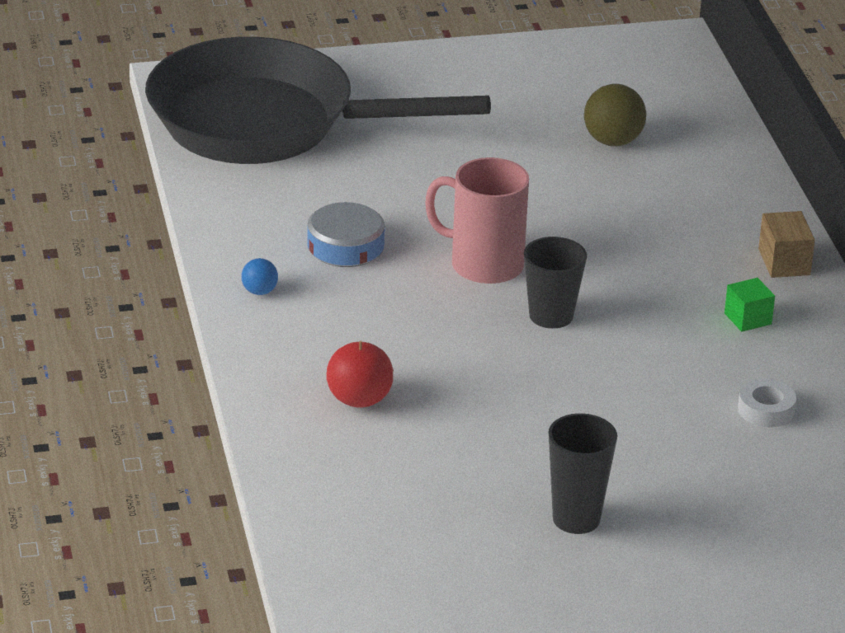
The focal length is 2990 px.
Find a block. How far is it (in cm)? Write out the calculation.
Pixel: (786, 244)
Edge pixels: (784, 211), (788, 276)
Span in the image = √((788 - 784)² + (276 - 211)²) = 65 px
Physical span ≈ 7.2 cm
Distance = focal length × physical span / span in the image = 2990 × 7.2 / 65 = 331.2 cm
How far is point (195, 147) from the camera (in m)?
3.43
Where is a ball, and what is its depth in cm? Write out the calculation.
Pixel: (259, 276)
Edge pixels: (241, 276), (277, 276)
Span in the image = 277 - 241 = 36 px
Physical span ≈ 3.9 cm
Distance = focal length × physical span / span in the image = 2990 × 3.9 / 36 = 323.9 cm
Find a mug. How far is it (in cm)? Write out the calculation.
Pixel: (485, 218)
Edge pixels: (472, 280), (479, 159)
Span in the image = √((479 - 472)² + (280 - 159)²) = 121 px
Physical span ≈ 13.3 cm
Distance = focal length × physical span / span in the image = 2990 × 13.3 / 121 = 328.7 cm
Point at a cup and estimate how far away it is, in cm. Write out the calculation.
Pixel: (553, 279)
Edge pixels: (555, 236), (555, 328)
Span in the image = 328 - 236 = 92 px
Physical span ≈ 9.8 cm
Distance = focal length × physical span / span in the image = 2990 × 9.8 / 92 = 318.5 cm
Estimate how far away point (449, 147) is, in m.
3.48
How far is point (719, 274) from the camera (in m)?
3.28
